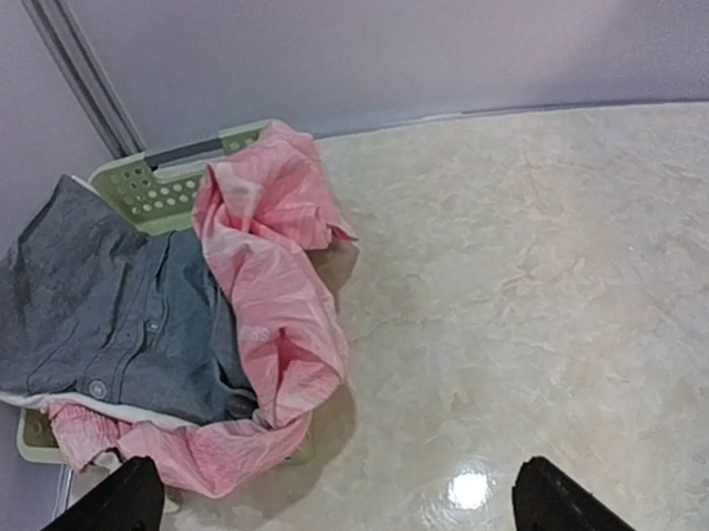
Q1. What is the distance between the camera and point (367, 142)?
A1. around 0.500 m

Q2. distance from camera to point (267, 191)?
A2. around 0.305 m

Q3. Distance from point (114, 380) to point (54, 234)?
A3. around 0.160 m

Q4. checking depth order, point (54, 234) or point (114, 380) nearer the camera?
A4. point (114, 380)

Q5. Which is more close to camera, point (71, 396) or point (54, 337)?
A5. point (71, 396)

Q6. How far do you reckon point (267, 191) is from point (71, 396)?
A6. around 0.185 m

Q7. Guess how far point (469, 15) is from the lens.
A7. around 0.424 m

